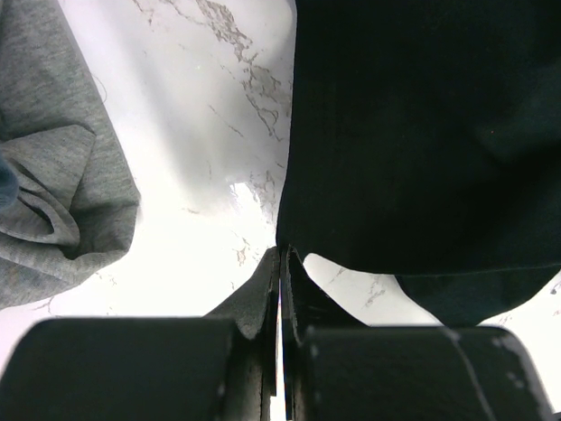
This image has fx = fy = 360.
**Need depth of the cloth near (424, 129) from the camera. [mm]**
179 millimetres

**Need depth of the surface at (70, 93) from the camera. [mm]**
153 millimetres

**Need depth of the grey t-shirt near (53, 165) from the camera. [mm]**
153 millimetres

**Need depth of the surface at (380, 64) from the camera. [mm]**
163 millimetres

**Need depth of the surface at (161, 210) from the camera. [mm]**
188 millimetres

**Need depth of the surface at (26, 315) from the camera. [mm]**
208 millimetres

